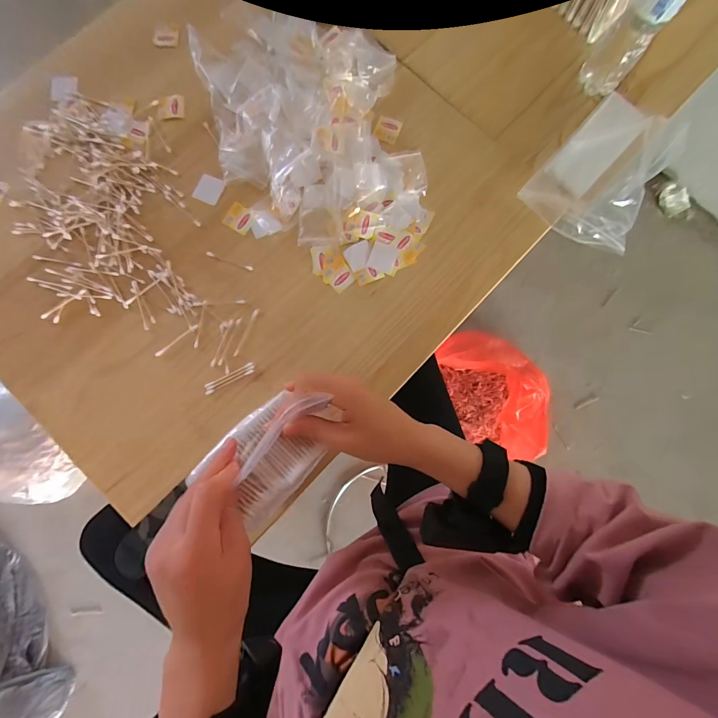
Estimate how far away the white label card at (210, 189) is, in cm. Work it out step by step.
Endpoints: (215, 177), (202, 202)
Actual size ≈ 4.3 cm
Size in pixels = √((215 - 202)² + (202 - 177)²) = 28 px
Focal length ≈ 360 px
Depth = focal length × actual size / size in pixels = 360 × 4.3 / 28 = 55.3 cm
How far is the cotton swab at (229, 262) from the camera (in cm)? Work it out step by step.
Endpoints: (205, 253), (253, 270)
Actual size ≈ 7.6 cm
Size in pixels = √((253 - 205)² + (270 - 253)²) = 51 px
Depth = focal length × actual size / size in pixels = 360 × 7.6 / 51 = 53.6 cm
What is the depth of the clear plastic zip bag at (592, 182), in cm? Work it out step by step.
Endpoints: (636, 107), (563, 236)
Actual size ≈ 24.0 cm
Size in pixels = √((636 - 563)² + (236 - 107)²) = 148 px
Depth = focal length × actual size / size in pixels = 360 × 24.0 / 148 = 58.4 cm
